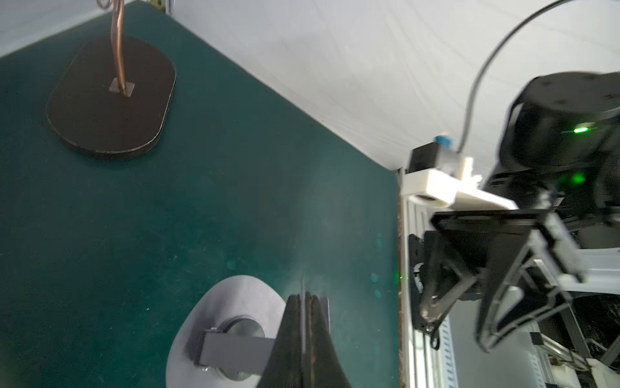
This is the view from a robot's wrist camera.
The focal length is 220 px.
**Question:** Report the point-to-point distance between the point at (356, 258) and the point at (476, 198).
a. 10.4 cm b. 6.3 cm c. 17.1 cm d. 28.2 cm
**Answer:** d

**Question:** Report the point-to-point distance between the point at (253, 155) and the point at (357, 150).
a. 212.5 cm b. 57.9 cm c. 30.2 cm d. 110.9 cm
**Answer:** c

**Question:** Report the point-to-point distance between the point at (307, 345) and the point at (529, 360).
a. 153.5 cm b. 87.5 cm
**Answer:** b

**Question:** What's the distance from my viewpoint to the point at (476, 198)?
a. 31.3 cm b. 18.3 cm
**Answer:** b

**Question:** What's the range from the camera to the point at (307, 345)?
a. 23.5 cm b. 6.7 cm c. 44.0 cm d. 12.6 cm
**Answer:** b

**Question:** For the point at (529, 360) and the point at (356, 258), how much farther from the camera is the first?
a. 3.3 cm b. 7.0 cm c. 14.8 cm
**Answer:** c

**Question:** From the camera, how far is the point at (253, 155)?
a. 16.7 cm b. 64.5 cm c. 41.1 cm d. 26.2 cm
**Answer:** c

